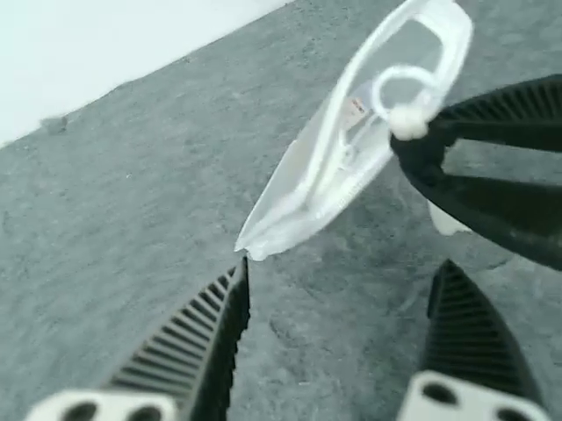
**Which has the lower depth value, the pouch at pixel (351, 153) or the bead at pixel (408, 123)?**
bead

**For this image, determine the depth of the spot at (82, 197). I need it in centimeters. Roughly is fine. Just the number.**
45

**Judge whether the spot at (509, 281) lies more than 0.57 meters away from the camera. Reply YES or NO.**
NO

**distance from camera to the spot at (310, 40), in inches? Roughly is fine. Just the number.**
18

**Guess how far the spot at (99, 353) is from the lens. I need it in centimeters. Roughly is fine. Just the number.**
36

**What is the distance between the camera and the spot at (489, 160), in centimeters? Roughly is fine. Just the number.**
32

